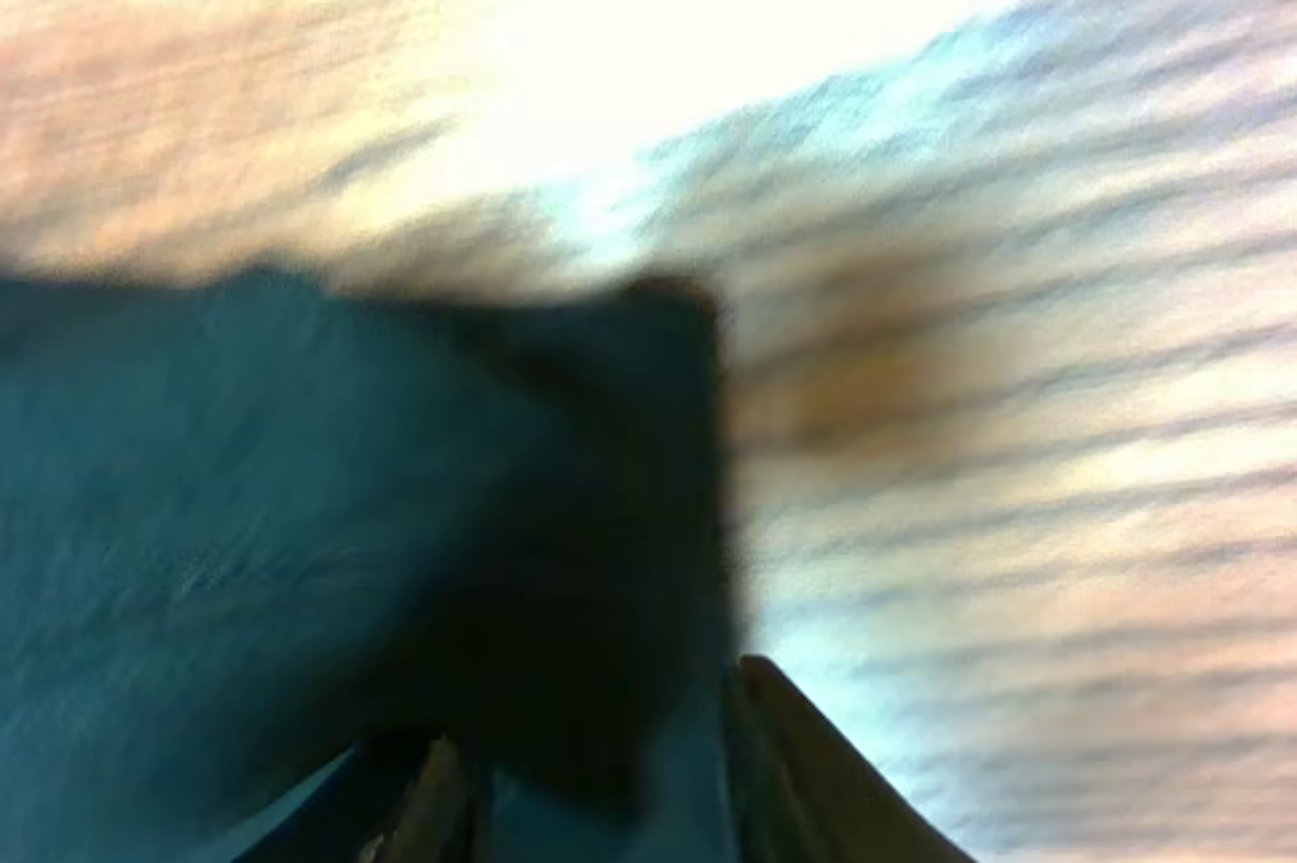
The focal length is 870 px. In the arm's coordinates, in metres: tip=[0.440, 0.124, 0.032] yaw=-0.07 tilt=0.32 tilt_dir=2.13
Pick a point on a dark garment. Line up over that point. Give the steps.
Dark garment: at (186, 534)
Spot straight below the gripper: (651, 568)
Gap right in the picture ≈ -0.080 m
Gap up in the picture ≈ -0.002 m
Picture right, in the arm's axes = (cos(yaw), sin(yaw)) = (cos(-0.07), sin(-0.07)) = (0.998, -0.070)
Picture up, in the arm's axes = (-sin(yaw), cos(yaw)) = (0.070, 0.998)
Move = gap right × picture right + gap up × picture up = -0.080 × (0.998, -0.070) + (-0.002) × (0.070, 0.998) = (-0.080, 0.004) m
Target = tip + move = (0.440, 0.124) + (-0.080, 0.004) = (0.360, 0.128) m
Distance to move = √((-0.080)² + 0.004²) = 0.080 m
Lined up to begin with (within 0.02 m)? 0.080 ≥ 0.02, so no
